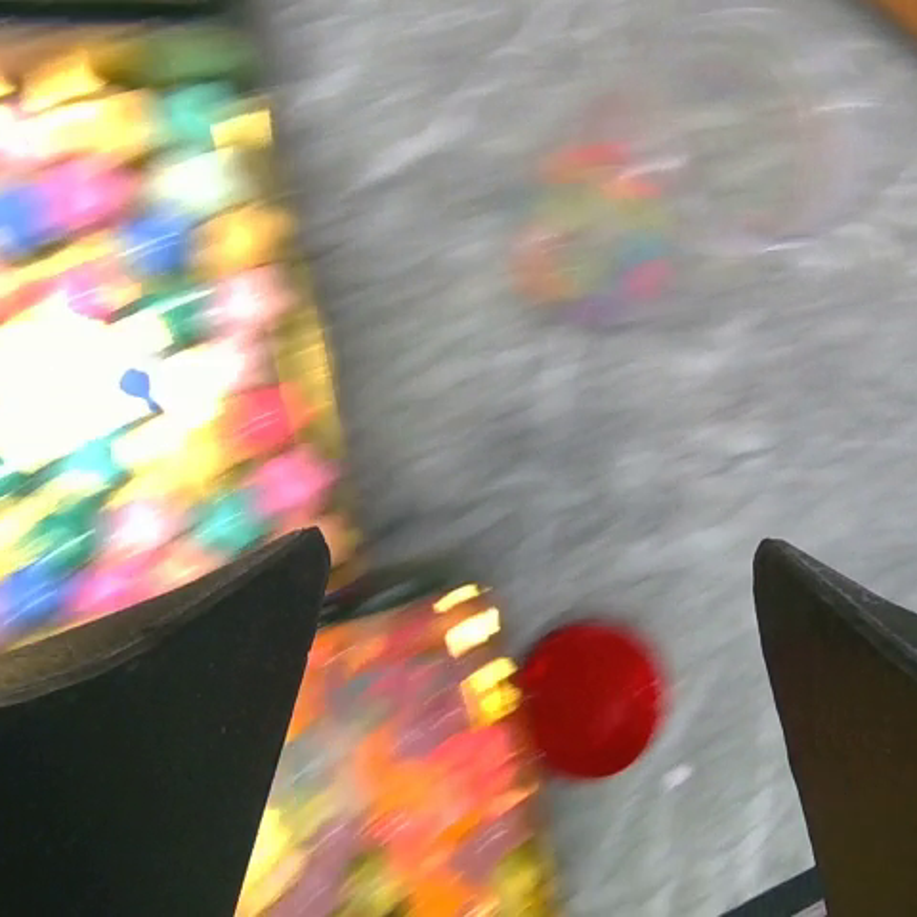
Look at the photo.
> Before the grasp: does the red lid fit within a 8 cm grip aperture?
yes
